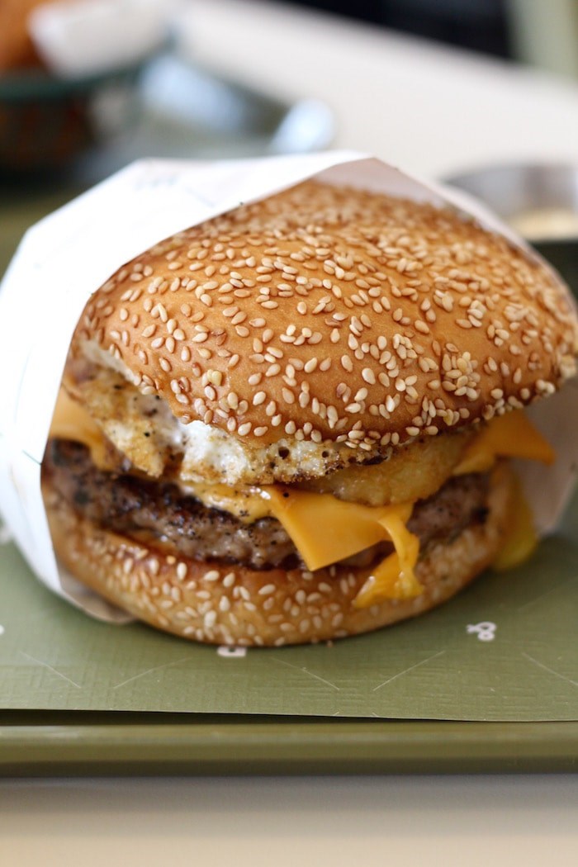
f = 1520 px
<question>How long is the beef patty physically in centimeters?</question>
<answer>9.7 cm</answer>
